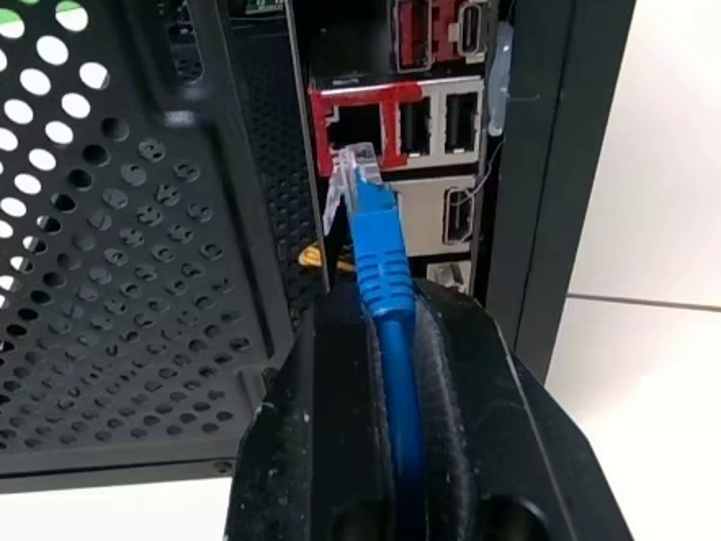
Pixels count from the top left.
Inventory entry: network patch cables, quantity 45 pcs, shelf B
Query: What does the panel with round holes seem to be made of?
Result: Black-painted metal
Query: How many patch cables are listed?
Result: 45 pcs
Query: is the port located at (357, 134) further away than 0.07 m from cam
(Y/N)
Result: Y
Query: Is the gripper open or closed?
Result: Closed on the cable
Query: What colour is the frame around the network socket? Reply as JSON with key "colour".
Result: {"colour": "red"}
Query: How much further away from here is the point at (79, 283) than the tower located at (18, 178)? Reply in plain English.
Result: The point at (79, 283) is 0.022 m farther back.
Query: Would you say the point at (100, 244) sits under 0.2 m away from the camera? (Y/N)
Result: Y
